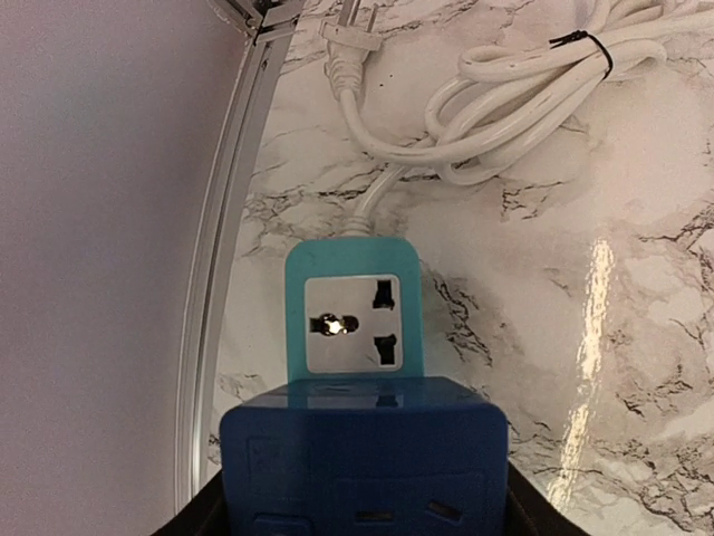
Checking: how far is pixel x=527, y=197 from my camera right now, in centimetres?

Estimated at 14.8 centimetres.

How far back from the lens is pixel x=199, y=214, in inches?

I'd estimate 11.0 inches.

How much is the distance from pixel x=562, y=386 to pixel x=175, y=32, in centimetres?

33.4 centimetres

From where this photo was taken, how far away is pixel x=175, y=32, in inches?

Close to 8.8 inches.

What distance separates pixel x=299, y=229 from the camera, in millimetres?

Maybe 189 millimetres.

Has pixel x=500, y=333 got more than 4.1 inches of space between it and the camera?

yes

